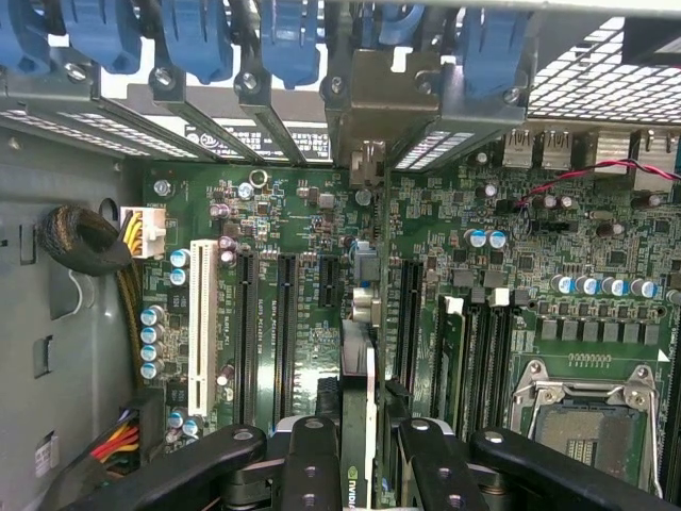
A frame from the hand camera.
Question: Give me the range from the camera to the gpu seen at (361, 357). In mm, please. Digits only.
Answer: 138

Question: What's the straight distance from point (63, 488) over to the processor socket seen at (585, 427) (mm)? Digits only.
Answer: 240

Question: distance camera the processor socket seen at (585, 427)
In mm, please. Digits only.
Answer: 215

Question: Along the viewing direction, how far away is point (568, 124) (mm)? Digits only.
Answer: 173

